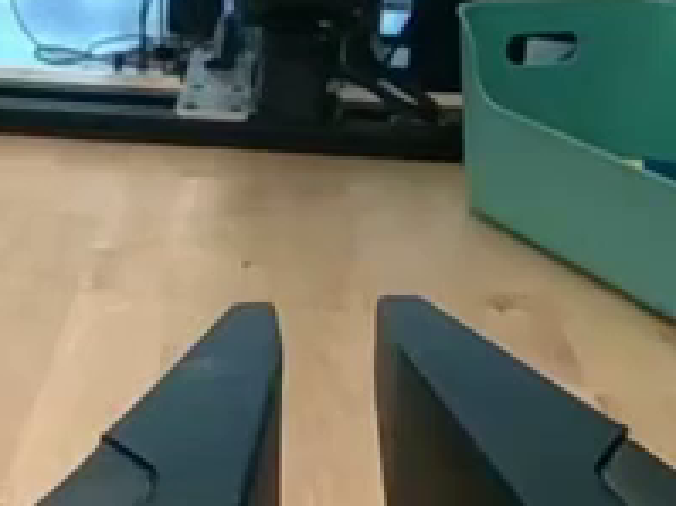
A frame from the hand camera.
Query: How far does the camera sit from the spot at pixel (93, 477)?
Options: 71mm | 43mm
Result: 71mm
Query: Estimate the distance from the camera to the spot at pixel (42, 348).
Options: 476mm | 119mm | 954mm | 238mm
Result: 476mm
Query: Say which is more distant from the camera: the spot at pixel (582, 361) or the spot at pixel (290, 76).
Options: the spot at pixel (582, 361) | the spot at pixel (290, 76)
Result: the spot at pixel (290, 76)
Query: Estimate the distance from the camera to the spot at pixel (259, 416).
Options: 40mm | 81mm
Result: 81mm
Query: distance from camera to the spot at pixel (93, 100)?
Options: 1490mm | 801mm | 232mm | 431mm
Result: 801mm
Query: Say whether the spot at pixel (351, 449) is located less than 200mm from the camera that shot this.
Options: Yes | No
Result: No
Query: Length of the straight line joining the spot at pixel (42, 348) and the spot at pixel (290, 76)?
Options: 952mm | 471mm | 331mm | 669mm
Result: 331mm
